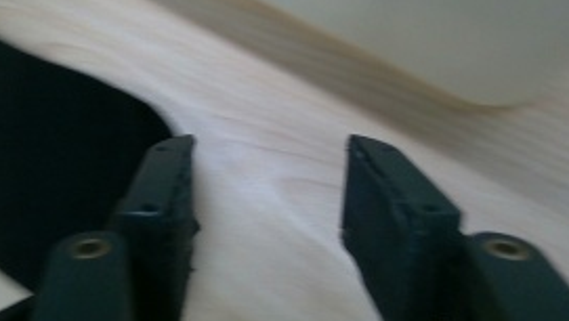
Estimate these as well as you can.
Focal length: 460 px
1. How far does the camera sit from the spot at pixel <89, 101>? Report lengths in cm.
18.3
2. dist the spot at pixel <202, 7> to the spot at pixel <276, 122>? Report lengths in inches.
2.6
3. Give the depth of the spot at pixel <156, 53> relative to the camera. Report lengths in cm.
19.0
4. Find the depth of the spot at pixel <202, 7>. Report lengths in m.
0.197
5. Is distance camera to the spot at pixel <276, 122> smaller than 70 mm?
No
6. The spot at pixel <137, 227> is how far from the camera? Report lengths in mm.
70
